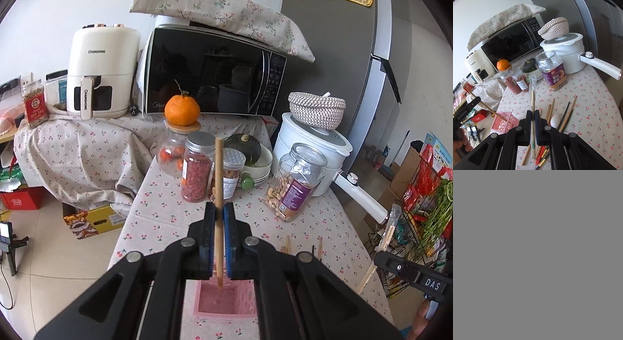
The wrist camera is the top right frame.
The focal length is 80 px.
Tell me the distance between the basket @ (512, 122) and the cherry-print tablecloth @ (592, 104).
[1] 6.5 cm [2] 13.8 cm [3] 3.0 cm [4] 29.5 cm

4

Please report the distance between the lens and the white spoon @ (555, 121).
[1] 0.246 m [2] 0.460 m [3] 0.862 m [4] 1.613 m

1

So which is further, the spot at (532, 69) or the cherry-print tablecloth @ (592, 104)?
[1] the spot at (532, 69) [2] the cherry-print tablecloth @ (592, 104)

1

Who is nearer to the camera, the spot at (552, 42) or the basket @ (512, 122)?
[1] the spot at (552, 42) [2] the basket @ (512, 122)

2

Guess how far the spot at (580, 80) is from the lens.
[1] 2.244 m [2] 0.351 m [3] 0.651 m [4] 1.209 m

2

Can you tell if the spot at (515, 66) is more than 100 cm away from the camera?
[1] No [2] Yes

1

